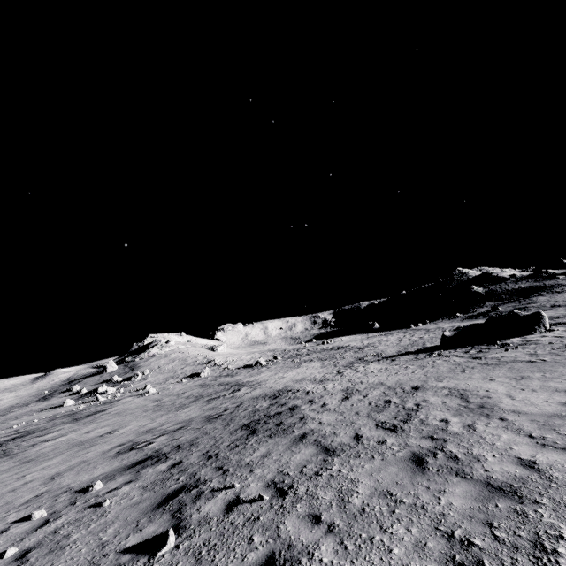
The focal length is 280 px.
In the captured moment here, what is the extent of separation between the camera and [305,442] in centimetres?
884

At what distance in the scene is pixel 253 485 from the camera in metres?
6.66

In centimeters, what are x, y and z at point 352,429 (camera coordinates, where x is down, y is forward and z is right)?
(478, 925, 227)

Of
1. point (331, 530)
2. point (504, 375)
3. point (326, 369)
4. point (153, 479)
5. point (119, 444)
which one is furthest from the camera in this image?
point (326, 369)

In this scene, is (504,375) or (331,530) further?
(504,375)

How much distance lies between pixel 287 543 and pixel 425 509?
89.6 inches

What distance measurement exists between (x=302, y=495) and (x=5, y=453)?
2005 cm

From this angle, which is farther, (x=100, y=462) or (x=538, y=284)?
(x=538, y=284)

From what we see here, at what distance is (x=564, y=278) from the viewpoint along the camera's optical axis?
78375 millimetres

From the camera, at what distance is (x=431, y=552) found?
372cm

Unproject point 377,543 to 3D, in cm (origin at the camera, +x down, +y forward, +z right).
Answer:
(374, 406, 135)

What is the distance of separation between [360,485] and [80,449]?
14493mm

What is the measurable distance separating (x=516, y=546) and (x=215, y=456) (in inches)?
311

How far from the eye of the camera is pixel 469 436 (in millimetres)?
7023

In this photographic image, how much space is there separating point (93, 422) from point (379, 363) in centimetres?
2446

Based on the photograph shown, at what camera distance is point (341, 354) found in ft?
142

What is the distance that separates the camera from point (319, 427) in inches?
398

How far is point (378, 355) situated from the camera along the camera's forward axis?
35.6 meters

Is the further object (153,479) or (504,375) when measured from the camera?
(504,375)

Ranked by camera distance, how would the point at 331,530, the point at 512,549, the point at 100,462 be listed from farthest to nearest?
the point at 100,462
the point at 331,530
the point at 512,549

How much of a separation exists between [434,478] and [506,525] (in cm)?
157

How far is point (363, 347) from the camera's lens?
4759 centimetres

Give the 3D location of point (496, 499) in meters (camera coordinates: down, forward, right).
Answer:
(3.44, 4.51, 3.40)
